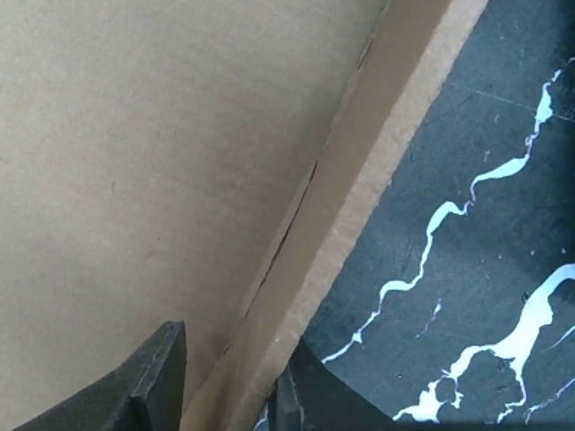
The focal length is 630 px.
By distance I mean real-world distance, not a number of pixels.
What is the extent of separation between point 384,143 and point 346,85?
0.206 ft

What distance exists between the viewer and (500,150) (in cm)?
16.2

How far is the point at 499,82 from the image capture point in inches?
6.28

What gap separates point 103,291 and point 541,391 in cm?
12.3

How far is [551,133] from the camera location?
16.2cm

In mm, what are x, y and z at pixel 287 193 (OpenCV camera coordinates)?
(0, -5, 159)

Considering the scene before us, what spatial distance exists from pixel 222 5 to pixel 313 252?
7.5 cm

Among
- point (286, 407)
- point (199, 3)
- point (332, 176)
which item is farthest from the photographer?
point (199, 3)

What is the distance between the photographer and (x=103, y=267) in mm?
159

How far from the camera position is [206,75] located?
0.153 meters

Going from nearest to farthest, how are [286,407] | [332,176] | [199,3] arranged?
[286,407]
[332,176]
[199,3]

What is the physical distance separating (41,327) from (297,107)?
0.088 meters

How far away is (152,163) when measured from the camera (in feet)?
0.510

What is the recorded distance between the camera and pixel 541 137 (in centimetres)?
16.2

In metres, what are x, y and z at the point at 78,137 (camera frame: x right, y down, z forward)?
(-0.052, -0.019, 0.153)

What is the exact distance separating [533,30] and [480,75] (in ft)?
0.053

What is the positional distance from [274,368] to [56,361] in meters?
0.085

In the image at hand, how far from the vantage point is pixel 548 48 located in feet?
0.521

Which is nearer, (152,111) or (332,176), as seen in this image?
(332,176)

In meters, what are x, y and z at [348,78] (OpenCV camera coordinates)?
(0.014, -0.033, 0.155)

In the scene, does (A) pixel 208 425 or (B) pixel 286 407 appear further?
(A) pixel 208 425

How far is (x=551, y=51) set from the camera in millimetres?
159
